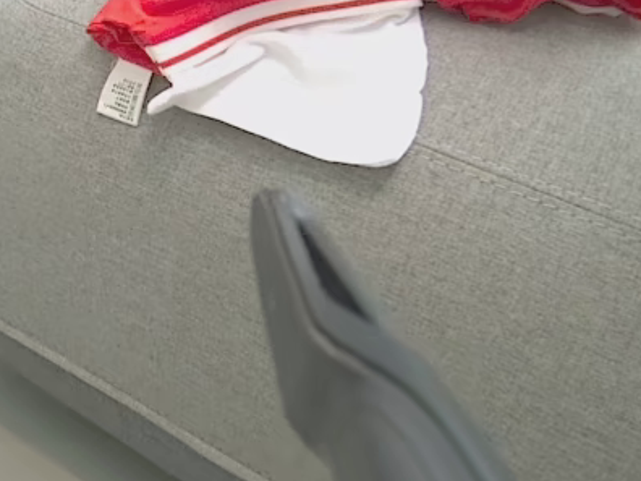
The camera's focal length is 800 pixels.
I want to know how far the surface at column 442, row 230 is from the camera.
14.5 inches
Not the pixel distance, the real one: how far is the surface at column 94, row 327 from the surface at column 534, row 13?
11.1 inches
Between the surface at column 534, row 13 and the surface at column 201, row 81, which is further from where the shot was taken?
the surface at column 534, row 13
Identify the one closer to the camera: the surface at column 94, row 327 or the surface at column 594, row 107.
the surface at column 594, row 107
What's the z-distance of the surface at column 607, row 230 from the camera?
14.1 inches
I want to know how far the surface at column 379, row 33 is from the camera.
16.0 inches
What is the Euclidean distance between the surface at column 594, row 107 and the surface at column 201, row 81?
6.6 inches
Could you work out the distance between the surface at column 442, row 230 and the surface at column 607, row 230?
2.4 inches
